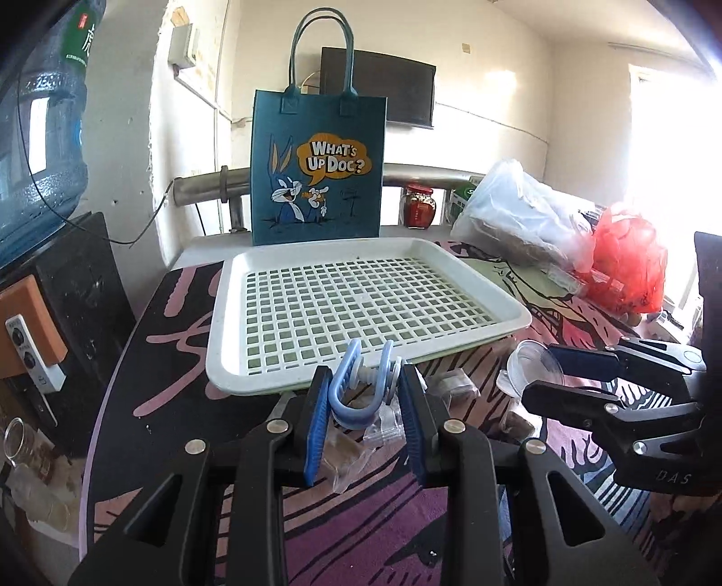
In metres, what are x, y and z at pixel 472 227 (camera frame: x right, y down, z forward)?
(0.220, -0.150, 0.512)

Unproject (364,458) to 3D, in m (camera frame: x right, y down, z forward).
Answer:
(0.001, 0.096, 0.150)

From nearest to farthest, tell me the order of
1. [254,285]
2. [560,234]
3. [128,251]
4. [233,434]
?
[233,434] → [254,285] → [128,251] → [560,234]

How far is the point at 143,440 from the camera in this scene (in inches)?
5.43

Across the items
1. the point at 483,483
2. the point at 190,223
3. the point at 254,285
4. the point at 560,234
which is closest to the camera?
the point at 483,483

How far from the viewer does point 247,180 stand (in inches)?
19.17

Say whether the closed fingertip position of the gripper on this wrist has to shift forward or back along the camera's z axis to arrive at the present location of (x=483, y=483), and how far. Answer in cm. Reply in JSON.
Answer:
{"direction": "back", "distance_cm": 7.9}

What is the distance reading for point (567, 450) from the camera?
151mm

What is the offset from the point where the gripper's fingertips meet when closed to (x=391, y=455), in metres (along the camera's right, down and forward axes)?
(0.019, 0.068, 0.034)

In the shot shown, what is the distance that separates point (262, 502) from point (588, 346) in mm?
380

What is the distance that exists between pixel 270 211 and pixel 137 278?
0.928 feet

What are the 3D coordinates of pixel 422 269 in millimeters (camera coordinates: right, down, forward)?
(86, -48, 394)

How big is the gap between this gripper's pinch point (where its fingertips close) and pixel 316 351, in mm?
109

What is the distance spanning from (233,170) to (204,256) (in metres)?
0.194

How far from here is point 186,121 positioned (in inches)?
17.41

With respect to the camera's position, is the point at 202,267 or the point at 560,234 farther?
the point at 560,234

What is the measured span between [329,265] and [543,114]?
8.788 ft

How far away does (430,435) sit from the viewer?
74 millimetres

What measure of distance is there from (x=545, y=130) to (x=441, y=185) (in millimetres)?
2235

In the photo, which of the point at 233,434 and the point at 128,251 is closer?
the point at 233,434

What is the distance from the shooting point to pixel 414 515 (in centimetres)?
12.6

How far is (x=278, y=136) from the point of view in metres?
0.407

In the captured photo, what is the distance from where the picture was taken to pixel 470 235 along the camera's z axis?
520mm

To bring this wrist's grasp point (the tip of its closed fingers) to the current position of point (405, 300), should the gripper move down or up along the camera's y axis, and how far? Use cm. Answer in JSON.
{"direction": "up", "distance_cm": 3.6}

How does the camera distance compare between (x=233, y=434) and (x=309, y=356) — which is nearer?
(x=233, y=434)

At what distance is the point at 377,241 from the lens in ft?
1.358

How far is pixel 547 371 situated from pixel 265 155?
1.614ft
